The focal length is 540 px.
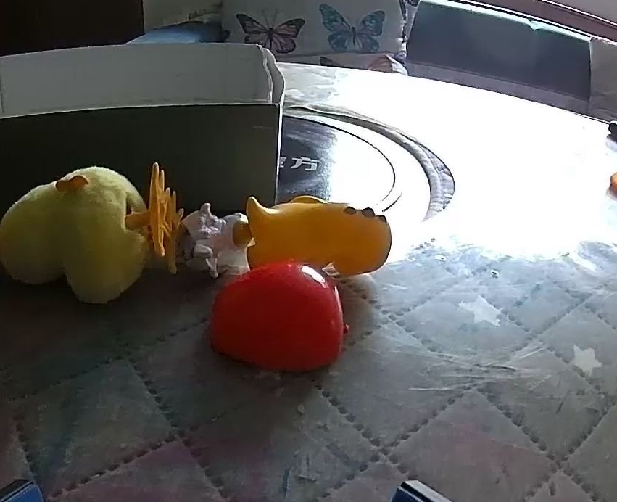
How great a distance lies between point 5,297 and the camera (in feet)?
0.79

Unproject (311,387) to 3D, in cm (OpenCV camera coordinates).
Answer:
(0.2, 5.4, 20.9)

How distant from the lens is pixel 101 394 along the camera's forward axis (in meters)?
0.20

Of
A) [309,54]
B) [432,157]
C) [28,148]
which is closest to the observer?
[28,148]

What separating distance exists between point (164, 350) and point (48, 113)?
15.9 cm

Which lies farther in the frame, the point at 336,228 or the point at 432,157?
the point at 432,157

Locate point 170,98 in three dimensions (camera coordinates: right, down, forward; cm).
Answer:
(-11.9, -14.2, 46.6)

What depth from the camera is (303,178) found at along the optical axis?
387 millimetres

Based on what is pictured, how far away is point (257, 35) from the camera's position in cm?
165.9

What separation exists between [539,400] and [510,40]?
6.273ft

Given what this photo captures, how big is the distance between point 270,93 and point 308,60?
1430 mm

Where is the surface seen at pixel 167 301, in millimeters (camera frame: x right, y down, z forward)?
(-66, 23, 248)

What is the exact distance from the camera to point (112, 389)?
19.7 centimetres

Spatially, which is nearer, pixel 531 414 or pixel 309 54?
pixel 531 414

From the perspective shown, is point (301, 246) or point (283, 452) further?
point (301, 246)

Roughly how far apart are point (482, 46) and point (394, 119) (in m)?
1.55

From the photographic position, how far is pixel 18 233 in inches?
9.08

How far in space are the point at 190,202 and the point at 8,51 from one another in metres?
2.49

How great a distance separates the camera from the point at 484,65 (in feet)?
6.04

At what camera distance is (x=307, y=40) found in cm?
164.3

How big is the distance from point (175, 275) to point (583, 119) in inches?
25.02

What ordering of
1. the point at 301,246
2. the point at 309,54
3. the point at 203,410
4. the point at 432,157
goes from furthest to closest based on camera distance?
the point at 309,54
the point at 432,157
the point at 301,246
the point at 203,410

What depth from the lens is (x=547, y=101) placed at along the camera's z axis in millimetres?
1846
